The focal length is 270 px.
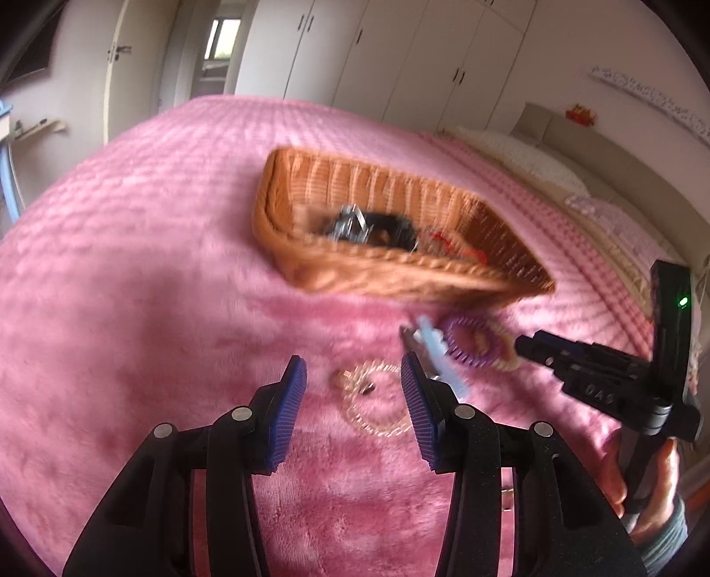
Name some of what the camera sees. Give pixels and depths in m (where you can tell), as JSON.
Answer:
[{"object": "clear pink spiral ring", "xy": [377, 400]}, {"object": "purple spiral ring", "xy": [470, 341]}, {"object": "headboard", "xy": [592, 163]}, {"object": "wicker basket", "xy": [311, 266]}, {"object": "light blue hair clip", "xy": [432, 350], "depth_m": 0.191}]

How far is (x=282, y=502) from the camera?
0.315 feet

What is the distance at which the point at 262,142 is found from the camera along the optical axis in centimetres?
42.7

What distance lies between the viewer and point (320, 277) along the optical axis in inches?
7.00

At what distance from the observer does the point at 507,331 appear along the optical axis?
24.6cm

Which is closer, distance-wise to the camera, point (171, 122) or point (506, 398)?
point (506, 398)

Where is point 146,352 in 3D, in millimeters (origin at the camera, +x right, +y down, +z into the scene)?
(-121, 34, 122)

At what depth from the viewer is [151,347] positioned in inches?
4.94

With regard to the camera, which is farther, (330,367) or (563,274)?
(563,274)

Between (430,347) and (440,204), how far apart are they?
0.723 feet

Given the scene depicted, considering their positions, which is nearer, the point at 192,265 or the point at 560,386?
the point at 192,265

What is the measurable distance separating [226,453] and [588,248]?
984 millimetres

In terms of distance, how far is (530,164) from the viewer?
91.0cm

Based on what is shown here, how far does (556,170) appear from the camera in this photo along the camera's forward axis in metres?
0.875

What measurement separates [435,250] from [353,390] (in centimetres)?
17.6

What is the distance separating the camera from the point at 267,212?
0.156m

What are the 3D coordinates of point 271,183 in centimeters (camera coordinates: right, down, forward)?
(-6.3, -8.2, 18.7)

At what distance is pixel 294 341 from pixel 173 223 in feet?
0.541
